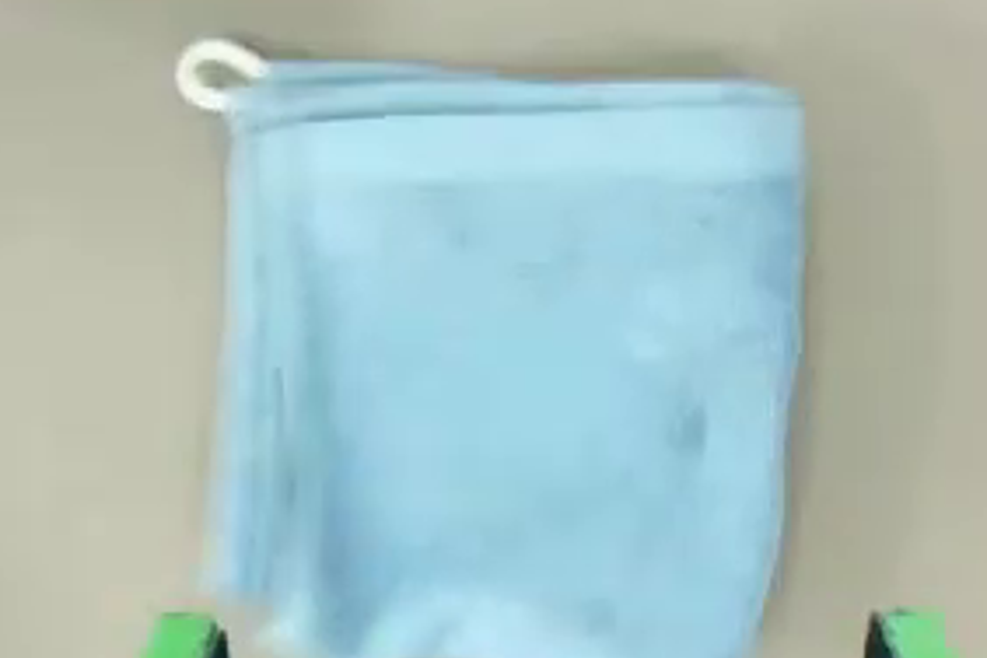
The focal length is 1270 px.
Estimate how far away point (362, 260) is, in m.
0.38
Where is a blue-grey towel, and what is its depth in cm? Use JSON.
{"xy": [519, 383], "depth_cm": 36.9}
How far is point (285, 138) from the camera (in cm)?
37.9
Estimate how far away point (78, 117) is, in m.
0.41
